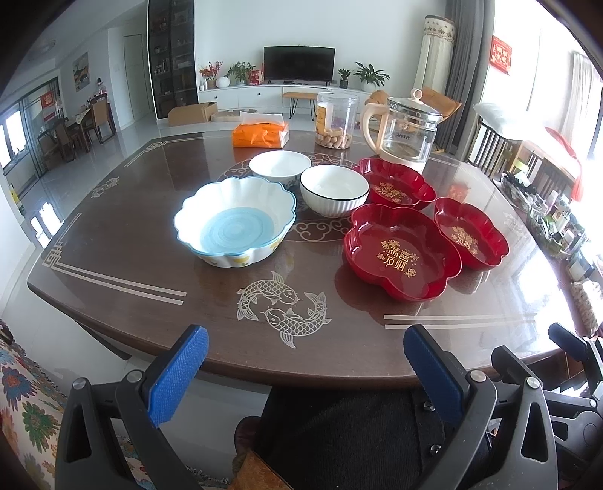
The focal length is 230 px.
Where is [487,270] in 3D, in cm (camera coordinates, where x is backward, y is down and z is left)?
(-30.0, 1.8, -30.6)

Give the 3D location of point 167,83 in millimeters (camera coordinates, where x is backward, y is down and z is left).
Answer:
(-2111, -2473, 1937)

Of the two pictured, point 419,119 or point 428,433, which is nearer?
point 428,433

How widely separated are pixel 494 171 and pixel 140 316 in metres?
2.595

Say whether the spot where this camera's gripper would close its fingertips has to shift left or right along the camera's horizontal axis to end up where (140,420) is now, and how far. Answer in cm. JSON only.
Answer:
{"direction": "left", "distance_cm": 4.8}

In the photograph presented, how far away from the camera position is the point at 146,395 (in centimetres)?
5.5

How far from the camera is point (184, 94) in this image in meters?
2.282

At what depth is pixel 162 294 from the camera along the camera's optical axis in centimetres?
26.8

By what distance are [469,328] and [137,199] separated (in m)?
0.662

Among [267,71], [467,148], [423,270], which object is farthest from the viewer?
[267,71]

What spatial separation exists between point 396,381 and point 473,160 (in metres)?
2.603

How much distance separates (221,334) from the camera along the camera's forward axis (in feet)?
0.794

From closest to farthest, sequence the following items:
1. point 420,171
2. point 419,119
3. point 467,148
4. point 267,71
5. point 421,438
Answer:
point 421,438
point 419,119
point 420,171
point 467,148
point 267,71

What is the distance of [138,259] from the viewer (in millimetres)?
302

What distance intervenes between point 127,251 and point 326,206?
1.119ft

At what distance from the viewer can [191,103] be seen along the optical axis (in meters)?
2.390

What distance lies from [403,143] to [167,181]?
1.959 ft

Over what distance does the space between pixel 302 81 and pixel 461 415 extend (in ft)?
10.397

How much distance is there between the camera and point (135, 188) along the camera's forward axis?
1.448ft

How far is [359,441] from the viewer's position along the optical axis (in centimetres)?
18.3

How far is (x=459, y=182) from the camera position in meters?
0.543

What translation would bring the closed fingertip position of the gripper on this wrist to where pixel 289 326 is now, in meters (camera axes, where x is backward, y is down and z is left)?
(-0.125, 0.041, 0.017)

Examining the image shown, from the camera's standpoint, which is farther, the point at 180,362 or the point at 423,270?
the point at 423,270

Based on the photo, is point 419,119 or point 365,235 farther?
point 419,119

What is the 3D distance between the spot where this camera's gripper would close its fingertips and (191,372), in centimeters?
6.9

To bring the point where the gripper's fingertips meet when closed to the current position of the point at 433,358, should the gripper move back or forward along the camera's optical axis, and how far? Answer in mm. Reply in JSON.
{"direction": "back", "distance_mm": 53}

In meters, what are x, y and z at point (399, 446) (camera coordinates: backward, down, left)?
(-0.174, 0.201, -0.102)
